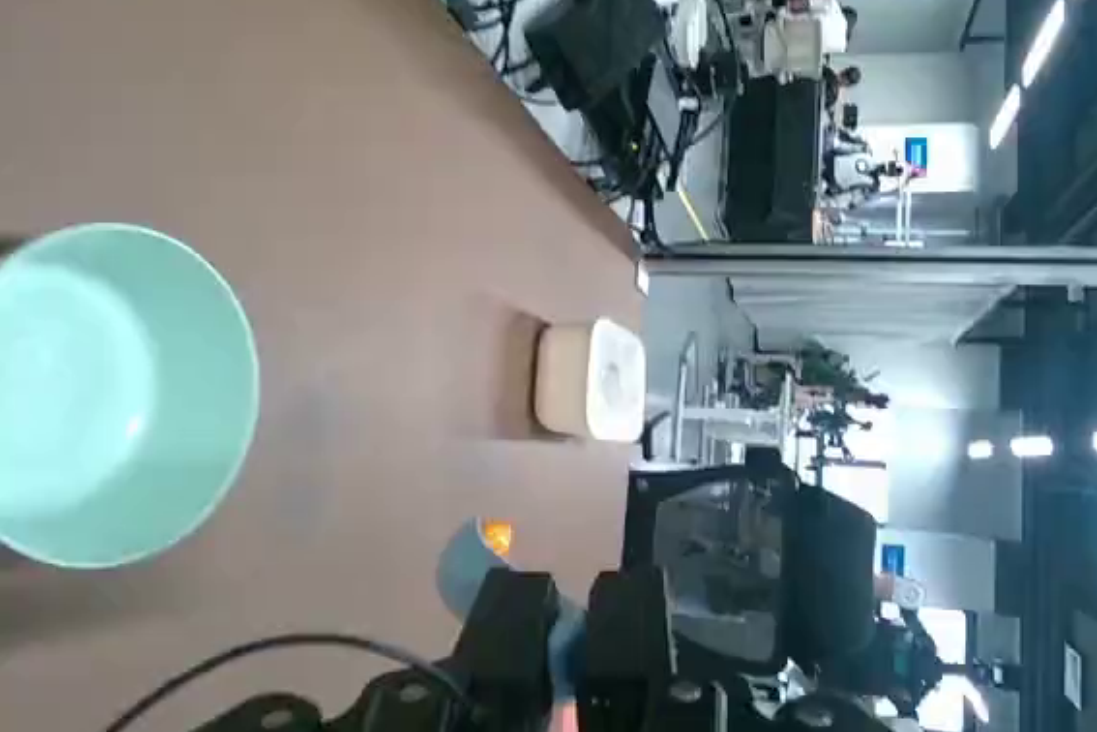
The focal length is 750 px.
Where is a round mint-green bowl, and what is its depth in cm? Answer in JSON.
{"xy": [128, 372], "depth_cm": 30.9}
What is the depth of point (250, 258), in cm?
37.7
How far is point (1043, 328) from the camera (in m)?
6.17
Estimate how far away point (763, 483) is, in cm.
183.2
